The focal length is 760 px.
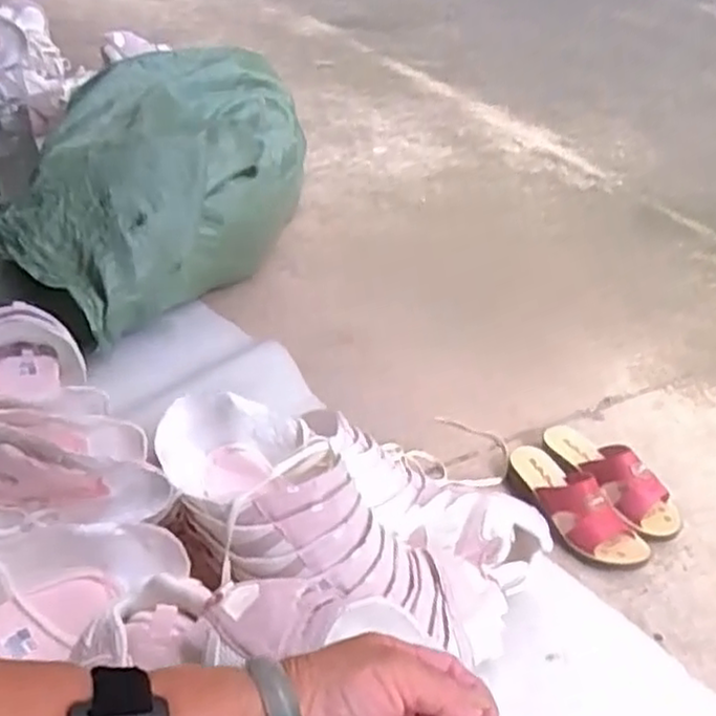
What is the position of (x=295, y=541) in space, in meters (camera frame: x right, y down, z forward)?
(-0.059, 0.172, 0.709)

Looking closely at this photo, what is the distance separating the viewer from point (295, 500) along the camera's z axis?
28.22 inches

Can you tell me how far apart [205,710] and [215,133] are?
3.733ft

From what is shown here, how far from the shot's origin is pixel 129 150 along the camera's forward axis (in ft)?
4.226

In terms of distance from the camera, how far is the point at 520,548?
874 mm

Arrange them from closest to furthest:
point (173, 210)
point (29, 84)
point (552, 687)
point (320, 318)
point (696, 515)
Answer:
point (552, 687), point (696, 515), point (173, 210), point (320, 318), point (29, 84)

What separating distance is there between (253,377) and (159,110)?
0.544 meters

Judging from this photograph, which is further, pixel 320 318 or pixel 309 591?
pixel 320 318

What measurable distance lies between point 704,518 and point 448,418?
392 mm

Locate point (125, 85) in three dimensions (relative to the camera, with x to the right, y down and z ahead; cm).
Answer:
(-45.0, -52.8, 148.4)

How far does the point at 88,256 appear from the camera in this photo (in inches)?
47.90

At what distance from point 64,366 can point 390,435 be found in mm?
485

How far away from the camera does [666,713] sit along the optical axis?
818mm

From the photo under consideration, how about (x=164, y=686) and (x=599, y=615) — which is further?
(x=599, y=615)

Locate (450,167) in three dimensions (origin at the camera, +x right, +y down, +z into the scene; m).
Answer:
(0.246, -0.508, 2.011)

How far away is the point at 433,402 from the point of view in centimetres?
120.9

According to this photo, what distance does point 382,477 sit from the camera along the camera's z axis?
0.878 meters

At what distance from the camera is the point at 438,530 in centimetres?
84.7

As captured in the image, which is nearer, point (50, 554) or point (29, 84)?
point (50, 554)

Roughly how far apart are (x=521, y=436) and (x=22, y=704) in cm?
96.1

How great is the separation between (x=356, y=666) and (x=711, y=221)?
5.883 feet

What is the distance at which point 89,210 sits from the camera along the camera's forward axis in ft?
3.969

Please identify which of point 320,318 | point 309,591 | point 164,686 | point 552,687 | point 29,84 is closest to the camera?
point 164,686
